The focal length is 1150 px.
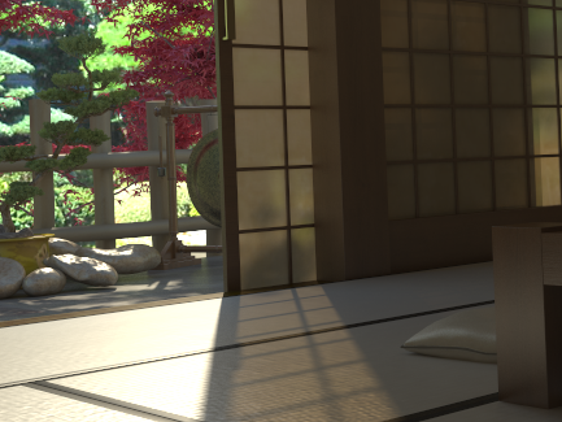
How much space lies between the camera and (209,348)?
319 centimetres

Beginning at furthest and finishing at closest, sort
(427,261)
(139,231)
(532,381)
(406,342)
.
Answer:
1. (139,231)
2. (427,261)
3. (406,342)
4. (532,381)

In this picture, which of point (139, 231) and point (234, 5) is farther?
point (139, 231)

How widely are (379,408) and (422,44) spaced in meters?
3.07

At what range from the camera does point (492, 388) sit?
2.43 m

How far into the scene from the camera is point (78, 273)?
5.89 m

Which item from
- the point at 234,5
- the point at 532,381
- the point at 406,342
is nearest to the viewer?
the point at 532,381

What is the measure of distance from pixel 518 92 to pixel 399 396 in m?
3.39

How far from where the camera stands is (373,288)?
4.38 m

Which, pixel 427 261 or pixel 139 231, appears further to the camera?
pixel 139 231

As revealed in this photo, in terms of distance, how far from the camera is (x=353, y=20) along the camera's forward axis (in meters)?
4.76

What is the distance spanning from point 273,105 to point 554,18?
1771 millimetres

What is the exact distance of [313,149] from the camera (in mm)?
4870

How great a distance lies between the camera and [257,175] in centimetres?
473

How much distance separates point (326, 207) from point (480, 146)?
3.19 feet

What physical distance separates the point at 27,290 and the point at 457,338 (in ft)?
11.0

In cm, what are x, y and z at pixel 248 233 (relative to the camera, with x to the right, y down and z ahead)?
(-13, 9, 470)

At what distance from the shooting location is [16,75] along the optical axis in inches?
418

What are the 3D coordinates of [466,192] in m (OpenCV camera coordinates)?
(0.86, -0.08, 5.31)

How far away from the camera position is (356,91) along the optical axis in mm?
4776

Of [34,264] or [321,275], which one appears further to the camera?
[34,264]

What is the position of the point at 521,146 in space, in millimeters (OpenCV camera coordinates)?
(1172, -315, 5541)

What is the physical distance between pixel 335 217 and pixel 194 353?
1759mm
